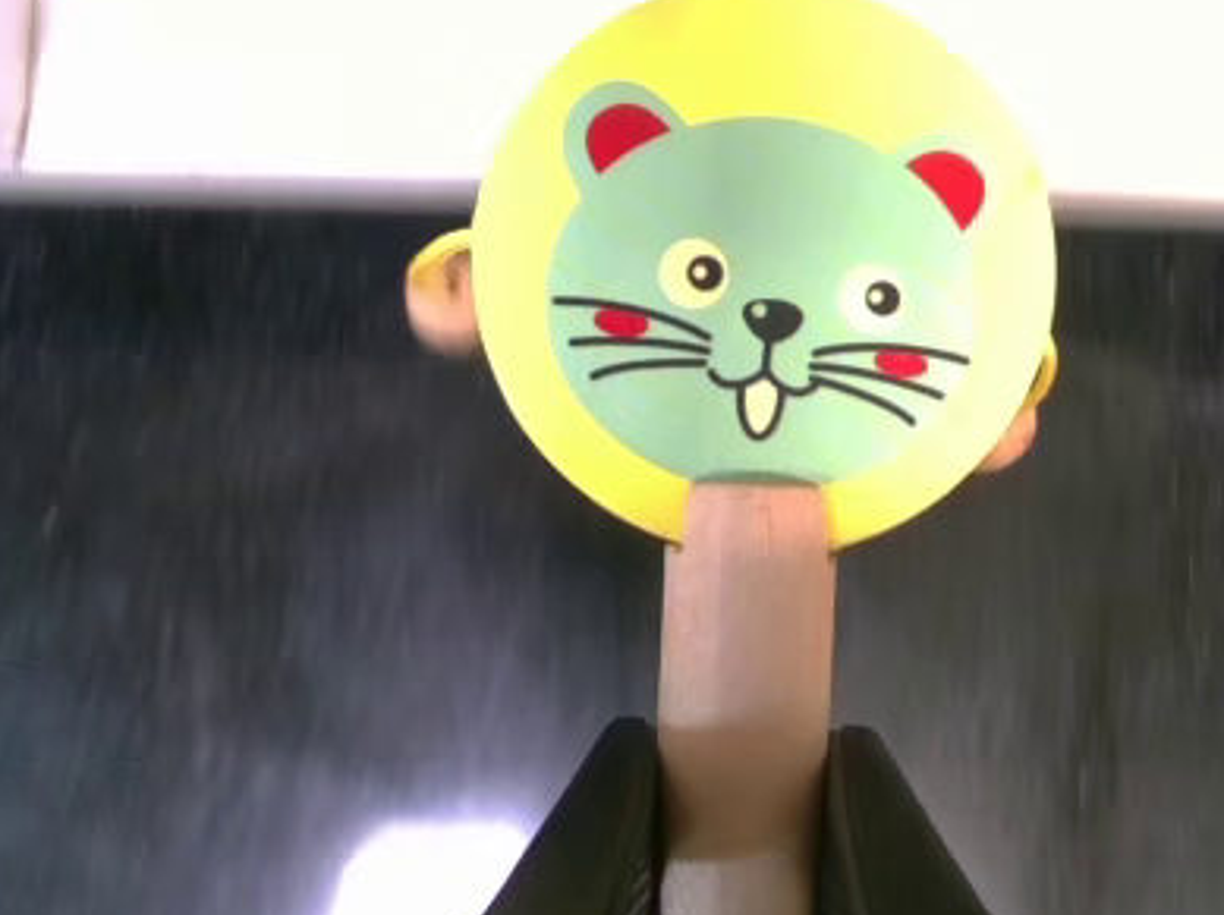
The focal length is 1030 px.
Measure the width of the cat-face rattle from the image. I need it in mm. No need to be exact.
50

